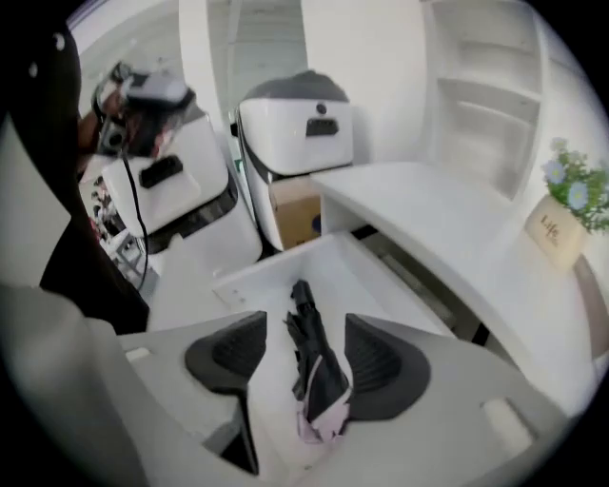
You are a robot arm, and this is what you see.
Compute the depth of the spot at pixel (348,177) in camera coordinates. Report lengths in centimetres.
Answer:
24.1
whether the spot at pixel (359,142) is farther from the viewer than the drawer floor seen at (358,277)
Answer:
Yep
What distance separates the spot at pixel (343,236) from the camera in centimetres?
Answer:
31.6
